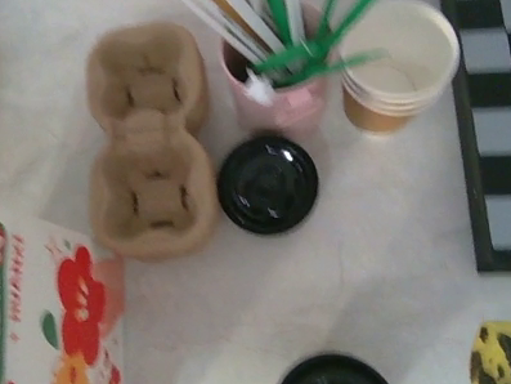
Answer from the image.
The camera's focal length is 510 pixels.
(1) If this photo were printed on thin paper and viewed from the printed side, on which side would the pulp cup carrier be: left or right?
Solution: left
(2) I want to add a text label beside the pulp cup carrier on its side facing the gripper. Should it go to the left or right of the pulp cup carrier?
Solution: right
